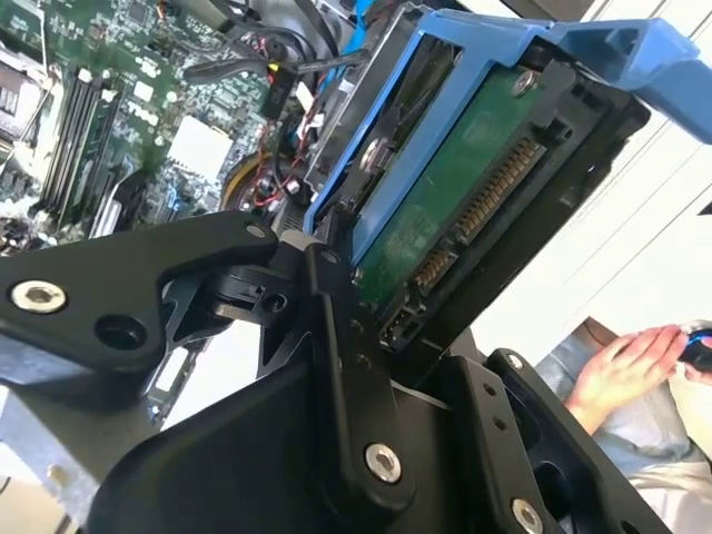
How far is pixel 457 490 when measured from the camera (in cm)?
7.8

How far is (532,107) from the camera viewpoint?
88mm

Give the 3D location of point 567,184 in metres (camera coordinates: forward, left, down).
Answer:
(0.087, -0.042, -0.016)

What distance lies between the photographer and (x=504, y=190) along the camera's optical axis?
93 mm

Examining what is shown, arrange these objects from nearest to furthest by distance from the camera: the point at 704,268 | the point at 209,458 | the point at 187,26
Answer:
the point at 209,458
the point at 187,26
the point at 704,268

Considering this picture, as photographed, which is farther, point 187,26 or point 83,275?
point 187,26

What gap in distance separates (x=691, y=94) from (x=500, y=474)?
0.232 feet

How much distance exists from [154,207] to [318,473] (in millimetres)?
408

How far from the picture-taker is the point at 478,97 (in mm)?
108

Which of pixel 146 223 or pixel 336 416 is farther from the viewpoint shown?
pixel 146 223

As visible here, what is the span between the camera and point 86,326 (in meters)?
0.06

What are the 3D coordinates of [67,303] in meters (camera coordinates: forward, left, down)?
(0.066, 0.043, 0.006)

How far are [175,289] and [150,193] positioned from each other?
35.9 cm

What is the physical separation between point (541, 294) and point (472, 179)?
0.43 meters

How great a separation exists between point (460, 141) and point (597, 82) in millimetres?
35

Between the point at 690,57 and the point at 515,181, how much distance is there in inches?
1.32

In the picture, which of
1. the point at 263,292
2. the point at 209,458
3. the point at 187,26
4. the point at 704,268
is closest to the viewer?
the point at 209,458

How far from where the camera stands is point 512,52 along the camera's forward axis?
0.10 meters

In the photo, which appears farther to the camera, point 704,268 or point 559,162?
point 704,268

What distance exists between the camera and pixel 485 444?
8.1 cm

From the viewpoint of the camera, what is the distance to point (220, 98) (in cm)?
37.0

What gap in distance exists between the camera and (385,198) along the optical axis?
0.13m

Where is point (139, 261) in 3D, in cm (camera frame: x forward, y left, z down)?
(8.0, 3.9, -0.1)
